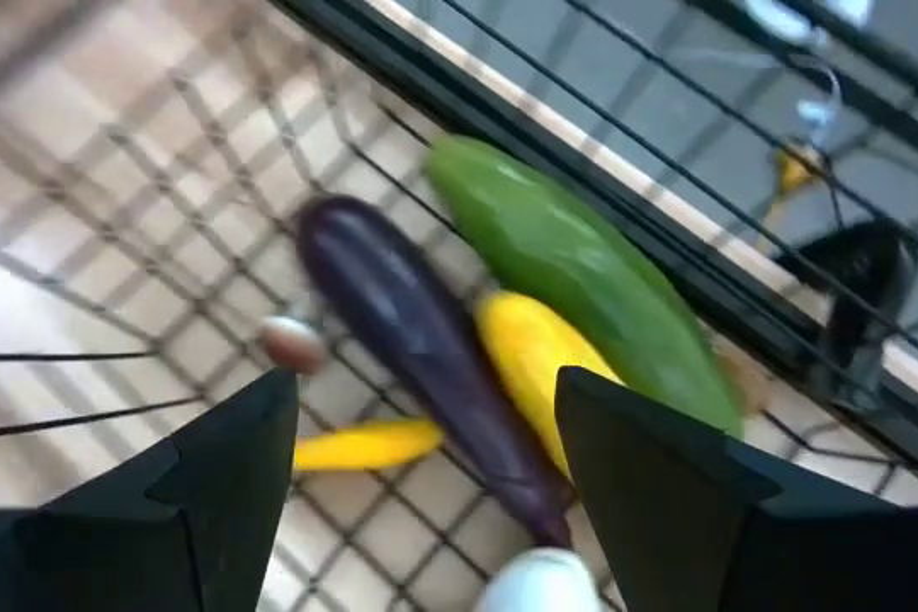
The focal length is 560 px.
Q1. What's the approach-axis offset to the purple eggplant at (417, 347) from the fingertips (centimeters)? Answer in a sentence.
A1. The purple eggplant at (417, 347) lies ahead of the gripper tips, along the gripper axis, by 9.0 cm.

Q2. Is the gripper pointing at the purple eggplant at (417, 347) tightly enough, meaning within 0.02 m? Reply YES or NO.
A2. NO

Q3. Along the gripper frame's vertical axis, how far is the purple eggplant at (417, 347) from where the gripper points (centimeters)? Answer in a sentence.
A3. The up/down offset of the purple eggplant at (417, 347) from the tool axis, in the gripper's frame, is 3.2 cm down.

